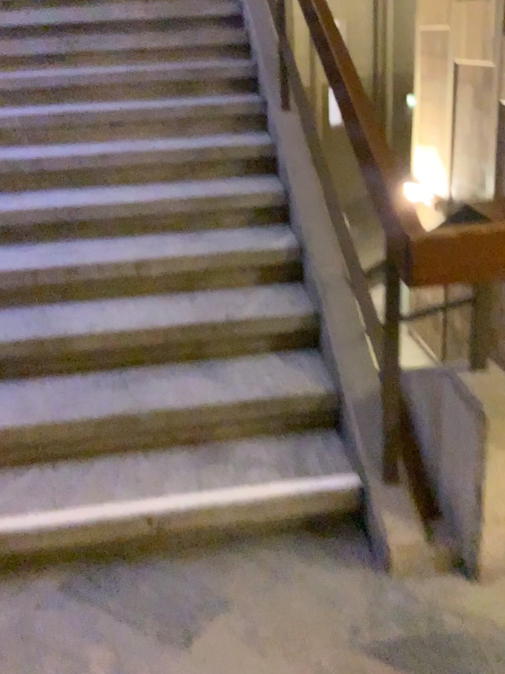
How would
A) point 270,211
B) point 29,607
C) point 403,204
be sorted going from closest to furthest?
1. point 403,204
2. point 29,607
3. point 270,211

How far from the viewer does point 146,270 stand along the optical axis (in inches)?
111

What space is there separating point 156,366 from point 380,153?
1.08 meters

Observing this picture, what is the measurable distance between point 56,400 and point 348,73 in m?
1.37

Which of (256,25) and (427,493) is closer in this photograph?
(427,493)

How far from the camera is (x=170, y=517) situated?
2135 millimetres

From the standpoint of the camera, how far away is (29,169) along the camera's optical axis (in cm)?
329

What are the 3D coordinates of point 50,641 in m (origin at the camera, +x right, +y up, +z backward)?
(-0.50, -0.74, -1.86)

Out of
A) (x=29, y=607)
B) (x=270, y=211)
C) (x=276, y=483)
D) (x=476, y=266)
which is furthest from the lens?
(x=270, y=211)

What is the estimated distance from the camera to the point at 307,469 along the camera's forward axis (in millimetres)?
2246

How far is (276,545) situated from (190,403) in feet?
1.69

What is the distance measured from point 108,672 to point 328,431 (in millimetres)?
963

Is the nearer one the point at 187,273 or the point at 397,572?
the point at 397,572

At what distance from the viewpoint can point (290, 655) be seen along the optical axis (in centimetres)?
176

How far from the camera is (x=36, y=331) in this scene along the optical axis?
8.37 ft

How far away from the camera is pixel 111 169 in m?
3.28

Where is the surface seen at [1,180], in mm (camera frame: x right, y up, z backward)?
(-1109, 692, -3270)

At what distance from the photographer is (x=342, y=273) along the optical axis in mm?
2402

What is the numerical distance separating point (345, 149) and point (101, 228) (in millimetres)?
1143

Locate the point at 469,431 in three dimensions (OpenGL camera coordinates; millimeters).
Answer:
(549, -240, -1861)

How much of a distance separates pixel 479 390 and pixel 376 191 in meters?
0.56

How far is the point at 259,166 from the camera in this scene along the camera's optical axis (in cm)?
330

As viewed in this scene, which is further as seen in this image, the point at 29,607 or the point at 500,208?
the point at 29,607
